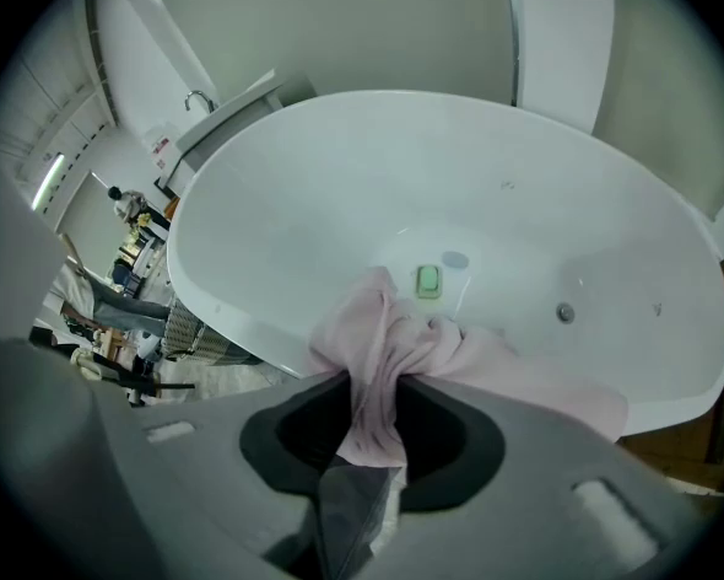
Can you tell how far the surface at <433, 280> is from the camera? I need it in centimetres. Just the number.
61.9
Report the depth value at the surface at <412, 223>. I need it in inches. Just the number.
28.1
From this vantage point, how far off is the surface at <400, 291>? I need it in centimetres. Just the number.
65.1
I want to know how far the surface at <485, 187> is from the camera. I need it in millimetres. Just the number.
478
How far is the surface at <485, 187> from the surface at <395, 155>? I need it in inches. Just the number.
12.6
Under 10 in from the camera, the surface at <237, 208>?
No.
